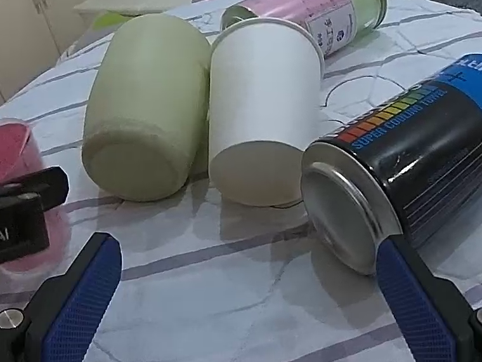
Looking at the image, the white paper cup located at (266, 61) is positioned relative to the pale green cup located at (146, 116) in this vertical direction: up.
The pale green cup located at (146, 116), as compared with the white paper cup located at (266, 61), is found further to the left in the image.
